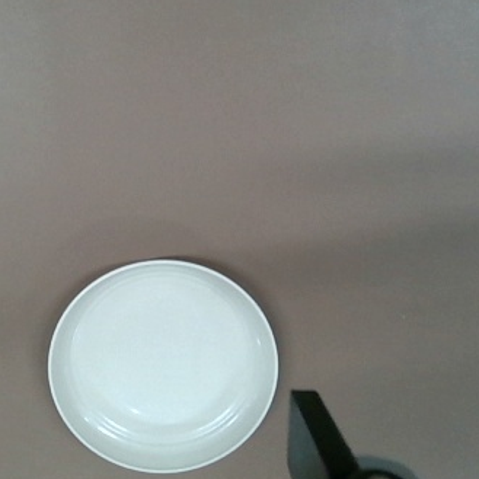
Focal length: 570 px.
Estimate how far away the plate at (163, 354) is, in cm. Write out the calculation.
Actual span: about 19.9 cm
Opposite edges: (48, 366), (277, 366)
Span in the image = 277 - 48 = 229 px
Depth = focal length * actual span / span in the image = 570 * 19.9 / 229 = 49.5 cm
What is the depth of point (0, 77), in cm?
46.6
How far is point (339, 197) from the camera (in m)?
0.484
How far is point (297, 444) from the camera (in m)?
0.138
